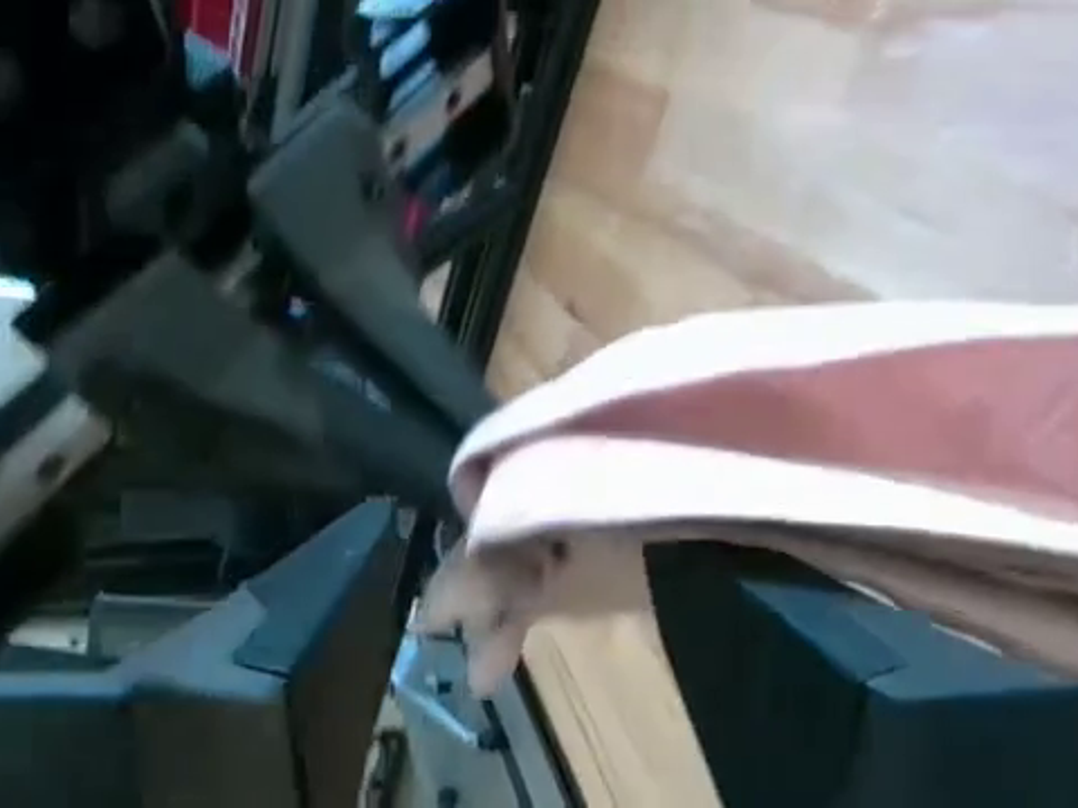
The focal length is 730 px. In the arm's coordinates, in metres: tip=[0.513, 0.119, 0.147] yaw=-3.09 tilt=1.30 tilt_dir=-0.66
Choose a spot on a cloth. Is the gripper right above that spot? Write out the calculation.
Cloth: at (948, 434)
Spot straight below the gripper: (532, 528)
Error right in the image ≈ 0.040 m
Error up in the image ≈ 0.007 m
Image right, in the arm's axes = (cos(yaw), sin(yaw)) = (cos(-3.09), sin(-3.09)) = (-0.999, -0.052)
Image up, in the arm's axes = (-sin(yaw), cos(yaw)) = (0.052, -0.999)
Move = error right * image right + error up * image up = 0.040 * (-0.999, -0.052) + 0.007 * (0.052, -0.999) = (-0.040, -0.009) m
Goal = tip + move = (0.513, 0.119) + (-0.040, -0.009) = (0.473, 0.110) m
Length of the move = sqrt((-0.040)^2 + (-0.009)^2) = 0.041 m
Lined up (within 0.02 m)? 0.041 >= 0.02, so no
